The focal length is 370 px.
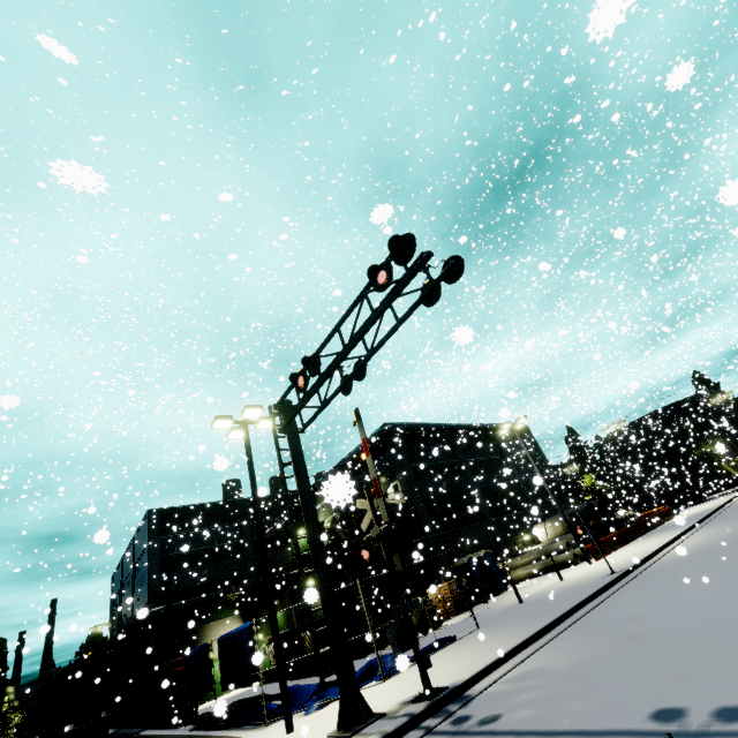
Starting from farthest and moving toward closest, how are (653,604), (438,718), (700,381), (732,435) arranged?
(700,381) > (732,435) > (653,604) > (438,718)

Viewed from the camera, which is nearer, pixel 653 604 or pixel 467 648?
pixel 653 604

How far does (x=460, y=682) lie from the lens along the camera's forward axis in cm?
898

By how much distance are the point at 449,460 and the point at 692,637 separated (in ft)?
94.0

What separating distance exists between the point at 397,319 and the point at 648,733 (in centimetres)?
817

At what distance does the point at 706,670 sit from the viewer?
19.5 ft

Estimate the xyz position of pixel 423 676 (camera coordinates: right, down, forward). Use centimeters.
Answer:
(132, 740, 889)

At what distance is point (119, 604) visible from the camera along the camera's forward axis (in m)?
40.4

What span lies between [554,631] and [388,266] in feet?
39.7

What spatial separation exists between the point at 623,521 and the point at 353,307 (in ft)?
129

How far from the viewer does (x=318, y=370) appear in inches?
394

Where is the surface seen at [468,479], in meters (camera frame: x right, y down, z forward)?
(9.55, 10.55, 35.34)

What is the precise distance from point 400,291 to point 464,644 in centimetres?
1305

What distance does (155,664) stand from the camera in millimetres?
27484

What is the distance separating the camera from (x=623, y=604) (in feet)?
38.8

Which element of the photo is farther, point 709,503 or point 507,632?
point 709,503

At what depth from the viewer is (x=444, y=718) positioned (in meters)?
7.87

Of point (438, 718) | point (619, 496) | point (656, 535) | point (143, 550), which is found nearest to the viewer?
point (438, 718)

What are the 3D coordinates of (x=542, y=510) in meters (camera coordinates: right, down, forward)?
(18.56, 15.11, 39.47)

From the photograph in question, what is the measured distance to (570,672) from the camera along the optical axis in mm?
7914

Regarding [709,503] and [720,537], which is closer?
[720,537]

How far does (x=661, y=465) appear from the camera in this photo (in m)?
51.6

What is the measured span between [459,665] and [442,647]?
397cm
